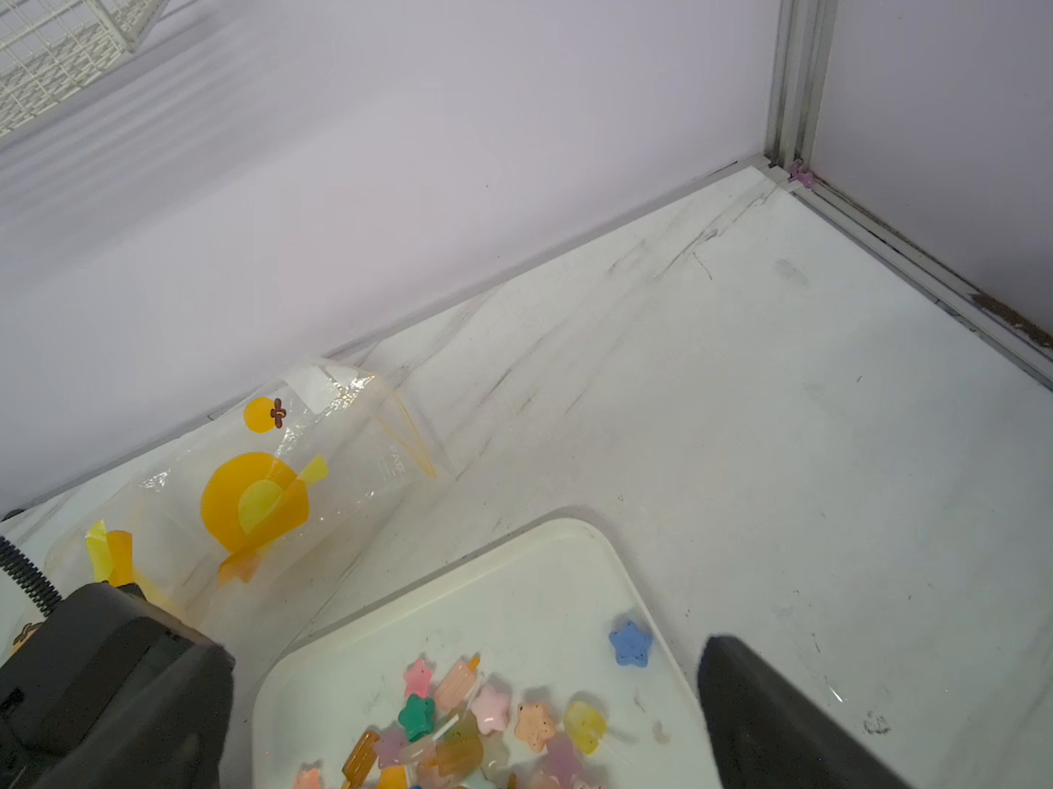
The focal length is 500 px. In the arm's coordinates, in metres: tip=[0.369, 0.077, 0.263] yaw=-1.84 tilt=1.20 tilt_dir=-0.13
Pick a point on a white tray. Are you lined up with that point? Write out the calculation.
White tray: pixel (529, 607)
Going straight down, the gripper lands at: (618, 781)
Gap right in the image ≈ -0.039 m
Gap up in the image ≈ 0.087 m
Image right, in the arm's axes = (cos(yaw), sin(yaw)) = (cos(-1.84), sin(-1.84)) = (-0.266, -0.964)
Image up, in the arm's axes = (-sin(yaw), cos(yaw)) = (0.964, -0.266)
Move = gap right * image right + gap up * image up = -0.039 * (-0.266, -0.964) + 0.087 * (0.964, -0.266) = (0.094, 0.014) m
New position = tip + move = (0.369, 0.077) + (0.094, 0.014) = (0.463, 0.091) m
Length of the move = sqrt(0.094^2 + 0.014^2) = 0.095 m
Lined up (within 0.02 m)? 0.095 >= 0.02, so no
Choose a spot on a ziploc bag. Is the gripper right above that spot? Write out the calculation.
Ziploc bag: pixel (327, 428)
Going straight down, the gripper lands at: (618, 781)
Gap right in the image ≈ -0.197 m
Gap up in the image ≈ 0.234 m
Image right, in the arm's axes = (cos(yaw), sin(yaw)) = (cos(-1.84), sin(-1.84)) = (-0.266, -0.964)
Image up, in the arm's axes = (-sin(yaw), cos(yaw)) = (0.964, -0.266)
Move = gap right * image right + gap up * image up = -0.197 * (-0.266, -0.964) + 0.234 * (0.964, -0.266) = (0.278, 0.128) m
New position = tip + move = (0.369, 0.077) + (0.278, 0.128) = (0.647, 0.205) m
Length of the move = sqrt(0.278^2 + 0.128^2) = 0.306 m
Lined up (within 0.02 m)? 0.306 >= 0.02, so no
